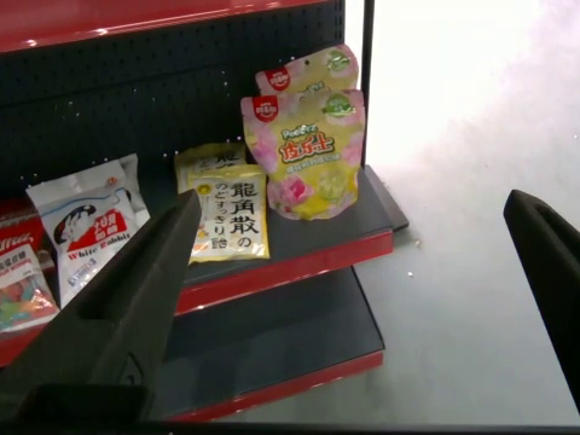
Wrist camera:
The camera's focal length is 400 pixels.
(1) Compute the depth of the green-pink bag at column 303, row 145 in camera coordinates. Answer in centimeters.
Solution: 58.6
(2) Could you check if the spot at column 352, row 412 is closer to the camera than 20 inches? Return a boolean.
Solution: False
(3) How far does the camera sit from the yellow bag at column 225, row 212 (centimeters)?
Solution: 66.3
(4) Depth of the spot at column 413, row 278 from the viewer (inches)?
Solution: 47.3
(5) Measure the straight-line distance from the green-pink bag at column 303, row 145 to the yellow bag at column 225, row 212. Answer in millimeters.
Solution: 175
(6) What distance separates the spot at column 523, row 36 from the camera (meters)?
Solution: 1.923
